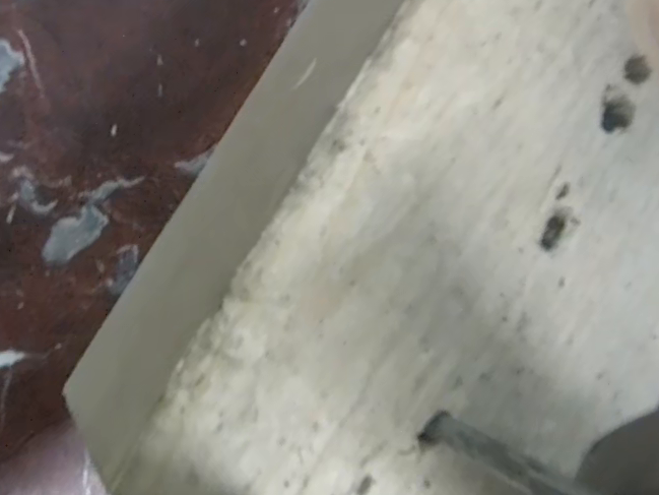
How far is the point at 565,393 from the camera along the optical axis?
126mm

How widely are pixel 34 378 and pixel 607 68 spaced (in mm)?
109

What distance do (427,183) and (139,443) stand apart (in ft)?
0.178

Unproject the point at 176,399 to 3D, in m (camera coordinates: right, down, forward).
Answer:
(-0.021, 0.019, 0.092)

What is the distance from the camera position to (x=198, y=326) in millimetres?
94

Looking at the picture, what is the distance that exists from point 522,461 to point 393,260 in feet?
0.109

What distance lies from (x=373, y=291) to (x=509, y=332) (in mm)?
26

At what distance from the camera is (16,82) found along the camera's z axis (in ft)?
0.363

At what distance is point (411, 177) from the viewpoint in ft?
0.348

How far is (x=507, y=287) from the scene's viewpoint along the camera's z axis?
11.7cm

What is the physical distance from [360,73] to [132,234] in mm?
52

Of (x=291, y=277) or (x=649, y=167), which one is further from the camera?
(x=649, y=167)

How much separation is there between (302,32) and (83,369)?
0.070 metres

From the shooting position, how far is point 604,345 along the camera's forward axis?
129 millimetres

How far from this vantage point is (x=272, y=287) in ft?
0.318

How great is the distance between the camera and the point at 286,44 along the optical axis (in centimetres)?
13.1

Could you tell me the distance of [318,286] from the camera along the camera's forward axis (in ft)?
0.329

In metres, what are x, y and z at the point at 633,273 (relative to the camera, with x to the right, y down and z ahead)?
(0.048, 0.003, 0.131)

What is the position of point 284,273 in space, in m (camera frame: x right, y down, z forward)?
(-0.007, 0.003, 0.097)
